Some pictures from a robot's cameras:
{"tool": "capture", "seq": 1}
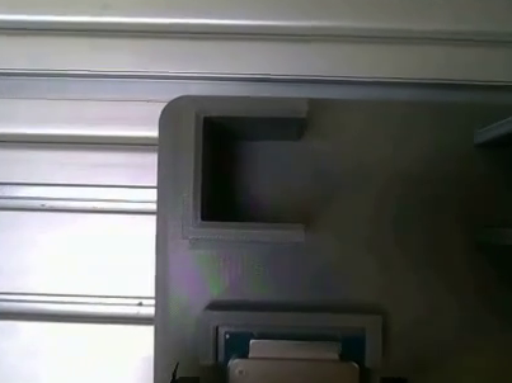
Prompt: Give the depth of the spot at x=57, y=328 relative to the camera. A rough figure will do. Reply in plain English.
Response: 175 millimeters from the camera.

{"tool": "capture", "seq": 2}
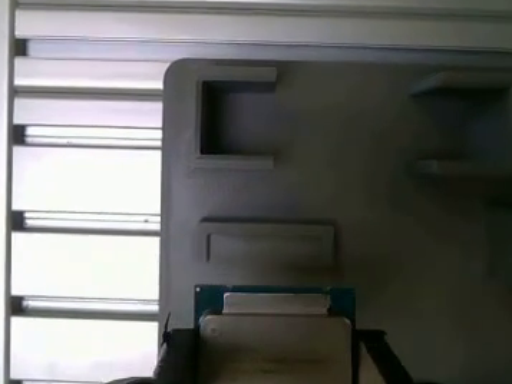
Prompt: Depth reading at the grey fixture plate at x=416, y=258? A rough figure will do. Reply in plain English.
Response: Estimated at 255 millimeters.

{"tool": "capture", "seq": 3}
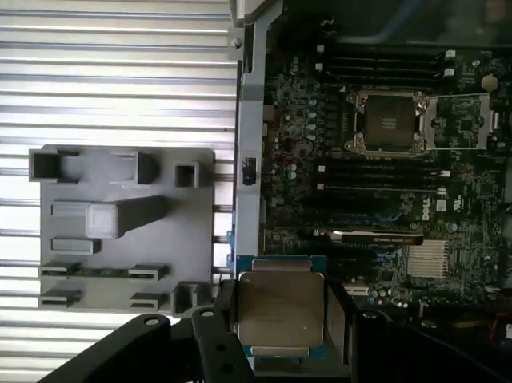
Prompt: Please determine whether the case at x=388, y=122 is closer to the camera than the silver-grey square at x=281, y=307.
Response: no

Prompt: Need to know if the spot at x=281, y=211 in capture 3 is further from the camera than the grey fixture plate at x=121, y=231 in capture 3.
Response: yes

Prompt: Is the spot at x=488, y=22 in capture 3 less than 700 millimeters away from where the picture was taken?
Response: yes

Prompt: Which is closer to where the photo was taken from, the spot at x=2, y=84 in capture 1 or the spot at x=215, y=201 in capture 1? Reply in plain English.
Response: the spot at x=215, y=201 in capture 1

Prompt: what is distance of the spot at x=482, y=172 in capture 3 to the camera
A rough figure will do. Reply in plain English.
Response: The depth is 376 millimeters.

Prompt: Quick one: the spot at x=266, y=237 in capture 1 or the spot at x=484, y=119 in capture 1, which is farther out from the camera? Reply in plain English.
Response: The spot at x=484, y=119 in capture 1 is the farther one.

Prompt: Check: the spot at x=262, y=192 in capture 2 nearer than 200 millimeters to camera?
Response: no

